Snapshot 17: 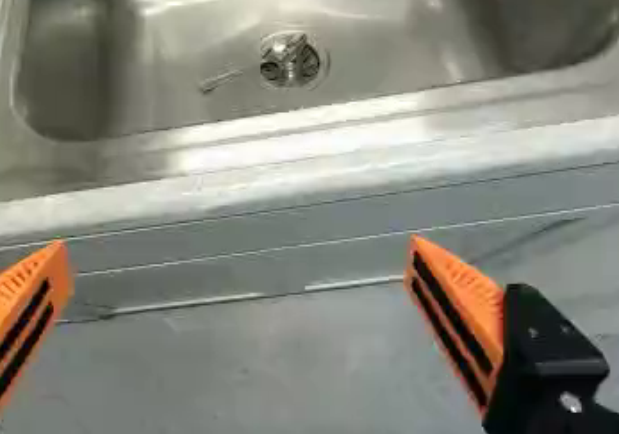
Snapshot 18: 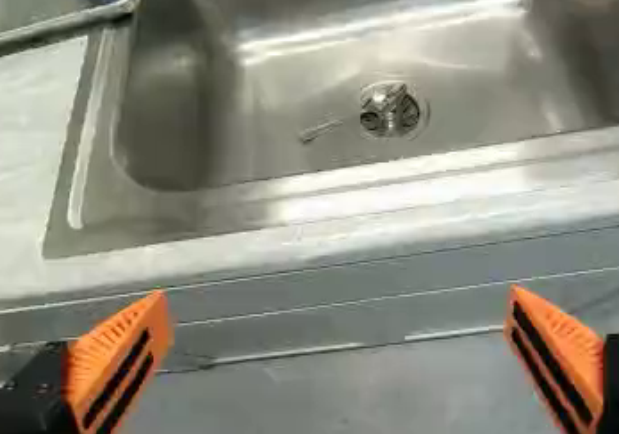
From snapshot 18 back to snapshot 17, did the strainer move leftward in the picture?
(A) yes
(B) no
A
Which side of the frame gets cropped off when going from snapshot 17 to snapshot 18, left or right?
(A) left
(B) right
B
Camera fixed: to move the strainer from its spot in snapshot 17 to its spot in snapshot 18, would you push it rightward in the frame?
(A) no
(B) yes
B
